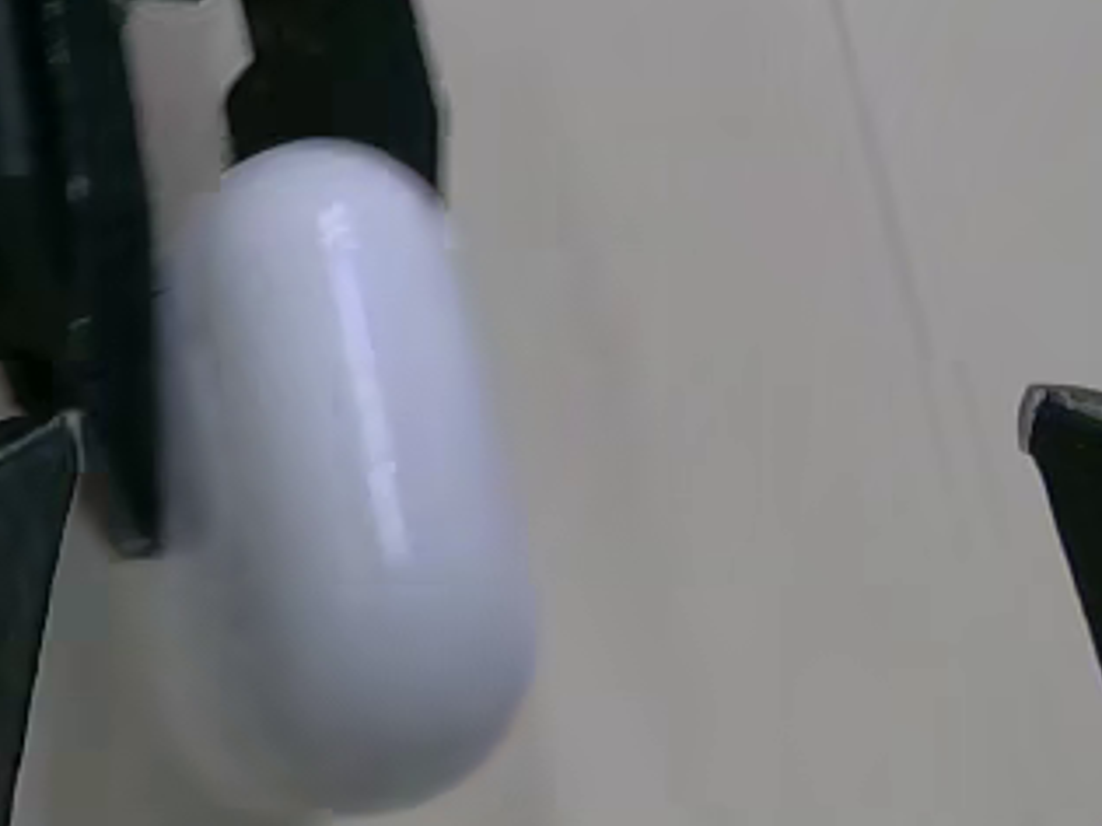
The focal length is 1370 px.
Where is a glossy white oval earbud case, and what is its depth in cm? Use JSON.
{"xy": [341, 600], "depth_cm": 9.9}
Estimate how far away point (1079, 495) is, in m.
0.095
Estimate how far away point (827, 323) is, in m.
0.328
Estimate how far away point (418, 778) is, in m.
0.103
